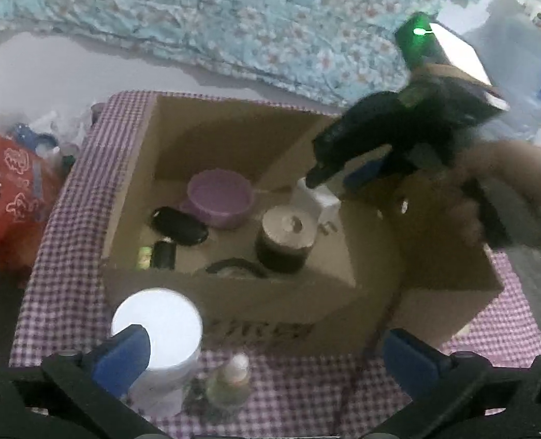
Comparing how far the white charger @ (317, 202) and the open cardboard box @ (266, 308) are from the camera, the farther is the white charger.
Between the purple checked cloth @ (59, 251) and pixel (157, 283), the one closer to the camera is pixel (157, 283).
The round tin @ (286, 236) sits three hundred fifty-three millimetres from the camera.
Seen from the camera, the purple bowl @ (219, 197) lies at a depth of four hundred four millimetres.
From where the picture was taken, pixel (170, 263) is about three hundred thirty-four millimetres away.
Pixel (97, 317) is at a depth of three hundred one millimetres.
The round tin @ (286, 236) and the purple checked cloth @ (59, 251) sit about two hundred nineteen millimetres from each other.
